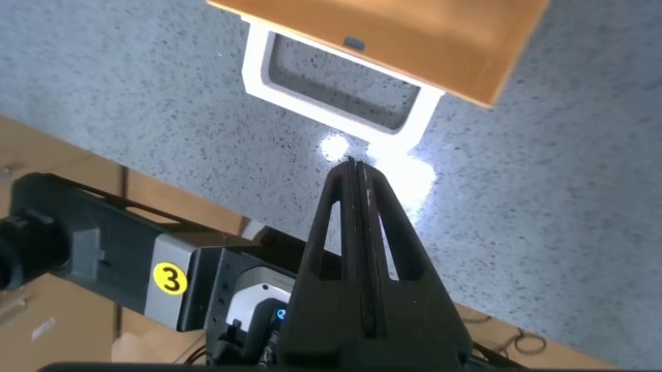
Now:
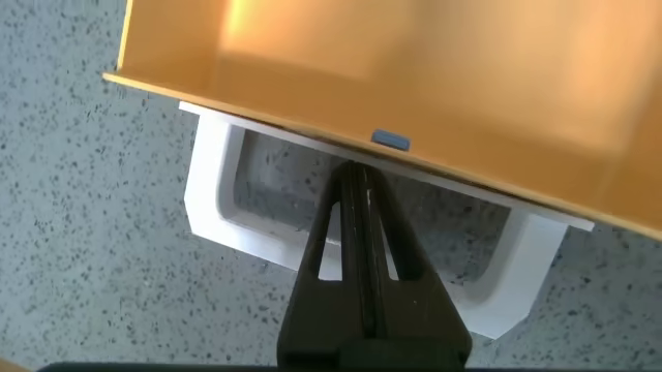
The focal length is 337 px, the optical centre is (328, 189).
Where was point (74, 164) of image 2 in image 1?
[165, 42]
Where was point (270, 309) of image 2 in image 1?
[286, 140]
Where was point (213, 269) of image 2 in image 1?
[252, 114]
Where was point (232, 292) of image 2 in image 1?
[264, 129]
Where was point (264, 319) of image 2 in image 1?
[282, 146]
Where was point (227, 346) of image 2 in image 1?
[260, 162]
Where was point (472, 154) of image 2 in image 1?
[405, 47]
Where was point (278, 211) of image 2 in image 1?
[293, 79]
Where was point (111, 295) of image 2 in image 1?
[190, 128]
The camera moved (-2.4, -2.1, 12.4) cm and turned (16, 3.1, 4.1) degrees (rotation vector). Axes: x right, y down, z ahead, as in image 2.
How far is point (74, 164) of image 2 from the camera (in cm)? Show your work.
In image 1: (165, 42)
Lens distortion: small
Corrected for the turn = (165, 42) rotated by (-16, -3.1, -4.1) degrees = (148, 153)
Shift in x = 148 − 74 = 74 px
Pixels from centre = 148 − 328 = -180 px
Depth = (focal length × move right − pixels from centre × move ahead) ÷ shift = (337 × (-2.4) − (-180) × 12.4) ÷ 74 = (-808.8 − (-2232)) ÷ 74 = 1423.2 ÷ 74 = 19.2 cm
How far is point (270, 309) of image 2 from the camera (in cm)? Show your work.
In image 1: (286, 140)
Lens distortion: small
Corrected for the turn = (286, 140) rotated by (-16, -3.1, -4.1) degrees = (267, 238)
Shift in y = 238 − 309 = -71 px
Pixels from centre = 238 − 189 = 49 px
Depth = (focal length × move down − pixels from centre × move ahead) ÷ shift = (337 × (-2.1) − 49 × 12.4) ÷ (-71) = (-707.7 − 607.6) ÷ (-71) = -1315.3 ÷ (-71) = 18.5 cm
